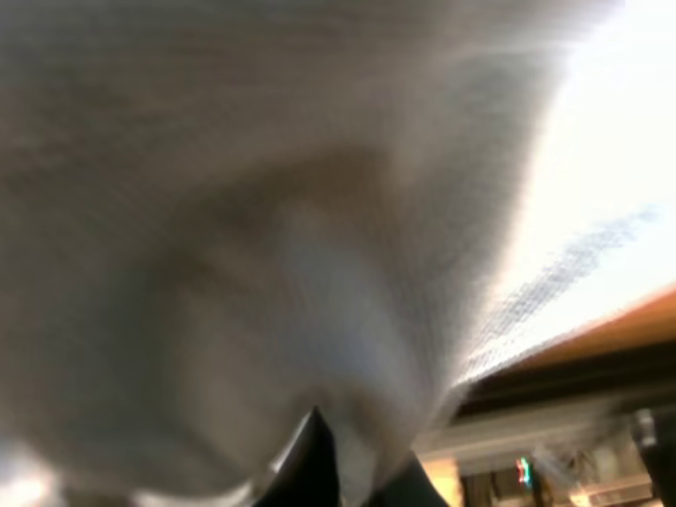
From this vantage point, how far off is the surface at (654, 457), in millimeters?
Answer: Estimated at 150 millimeters.
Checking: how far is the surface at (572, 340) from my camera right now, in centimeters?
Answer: I'd estimate 12.5 centimeters.
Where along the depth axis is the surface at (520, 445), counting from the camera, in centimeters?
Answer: The camera is 15.2 centimeters from the surface at (520, 445).
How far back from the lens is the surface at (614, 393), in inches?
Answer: Roughly 5.4 inches.
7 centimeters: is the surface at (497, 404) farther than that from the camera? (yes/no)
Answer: Yes
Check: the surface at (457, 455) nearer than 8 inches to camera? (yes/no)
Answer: Yes
